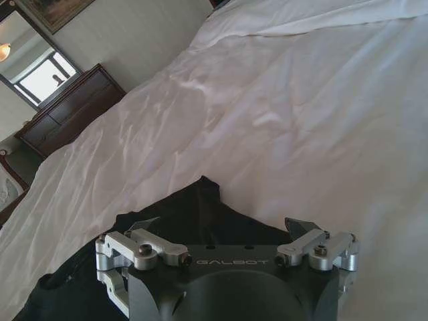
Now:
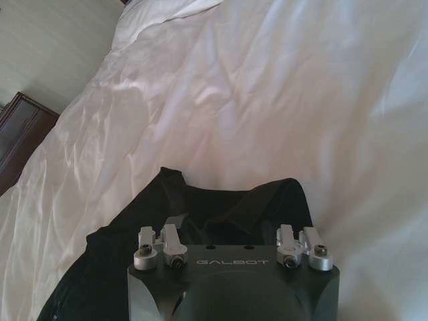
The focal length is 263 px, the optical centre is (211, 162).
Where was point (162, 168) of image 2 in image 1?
[202, 176]
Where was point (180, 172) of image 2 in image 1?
[218, 186]
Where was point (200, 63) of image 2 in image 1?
[269, 87]
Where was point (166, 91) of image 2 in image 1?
[229, 103]
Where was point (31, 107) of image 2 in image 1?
[104, 79]
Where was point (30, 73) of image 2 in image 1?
[113, 49]
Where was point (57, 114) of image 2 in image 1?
[124, 92]
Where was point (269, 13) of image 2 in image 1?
[353, 58]
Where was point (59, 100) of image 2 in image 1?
[129, 80]
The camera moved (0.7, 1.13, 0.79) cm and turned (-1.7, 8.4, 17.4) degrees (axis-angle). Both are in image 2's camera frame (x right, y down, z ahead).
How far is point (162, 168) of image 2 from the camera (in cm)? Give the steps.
Same point in image 1: (202, 176)
Lens distortion: small
Without the rotation = (202, 176) rotated by (1.7, -8.4, -17.4) degrees = (167, 176)
Disparity in y = 176 − 168 = 8 px, too small to triangulate
Depth by eye ≈ 36.0 cm
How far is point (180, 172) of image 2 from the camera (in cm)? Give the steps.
Same point in image 1: (218, 186)
Lens distortion: small
Without the rotation = (218, 186) rotated by (1.7, -8.4, -17.4) degrees = (186, 181)
Disparity in y = 181 − 172 = 9 px, too small to triangulate
Depth by eye ≈ 34.1 cm
